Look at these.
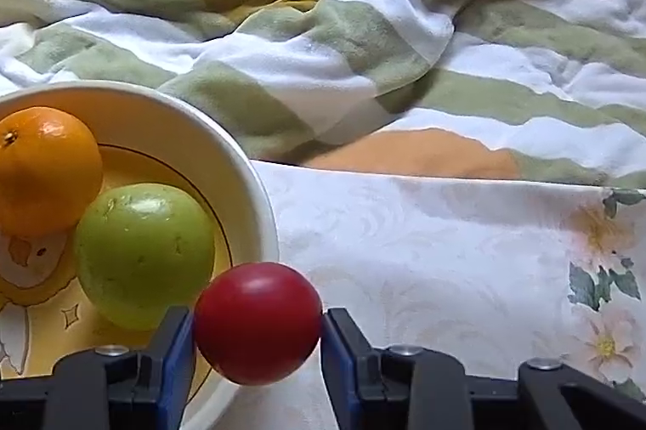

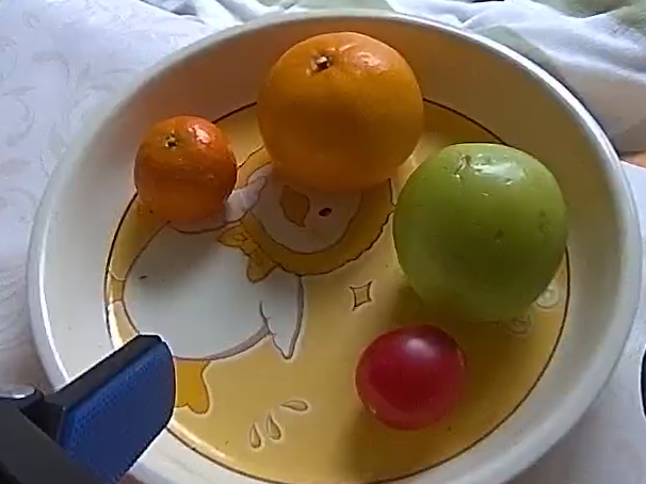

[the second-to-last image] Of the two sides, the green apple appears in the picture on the left.
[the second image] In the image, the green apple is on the right.
